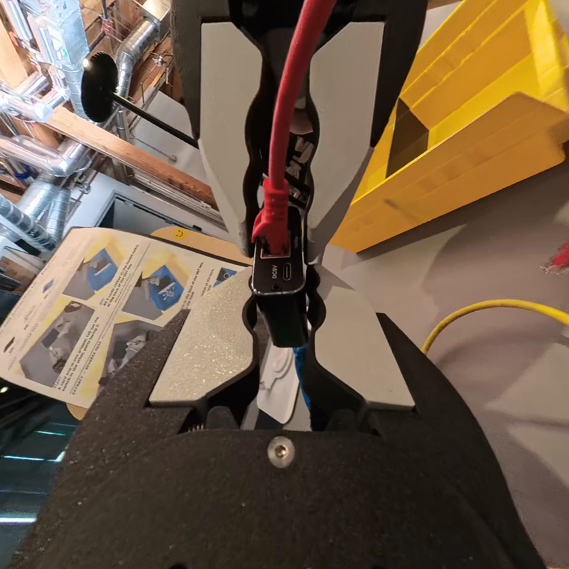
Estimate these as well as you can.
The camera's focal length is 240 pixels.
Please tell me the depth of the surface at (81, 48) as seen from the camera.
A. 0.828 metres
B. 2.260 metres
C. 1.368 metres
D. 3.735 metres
B
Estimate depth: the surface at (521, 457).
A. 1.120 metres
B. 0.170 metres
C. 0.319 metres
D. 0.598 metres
B
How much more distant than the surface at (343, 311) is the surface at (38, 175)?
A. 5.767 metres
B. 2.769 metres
B
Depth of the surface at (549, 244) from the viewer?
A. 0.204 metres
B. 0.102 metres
A
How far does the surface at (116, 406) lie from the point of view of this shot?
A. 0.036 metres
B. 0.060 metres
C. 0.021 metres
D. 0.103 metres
B
